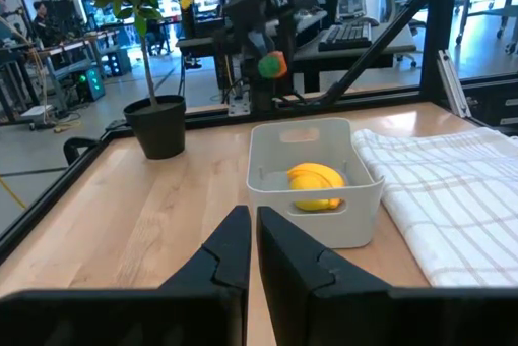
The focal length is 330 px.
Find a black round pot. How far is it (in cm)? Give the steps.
Pixel: (157, 125)
Endpoints: (135, 135), (184, 118)
Size in the image = sqrt((184 - 135)^2 + (135 - 118)^2) = 52 px
Real size: about 9.7 cm
Depth = focal length * real size / size in the image = 330 * 9.7 / 52 = 61.6 cm
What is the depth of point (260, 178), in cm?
47.8
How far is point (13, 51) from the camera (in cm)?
358.6
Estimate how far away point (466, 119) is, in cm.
60.2
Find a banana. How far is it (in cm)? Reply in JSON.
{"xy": [311, 176], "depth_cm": 42.3}
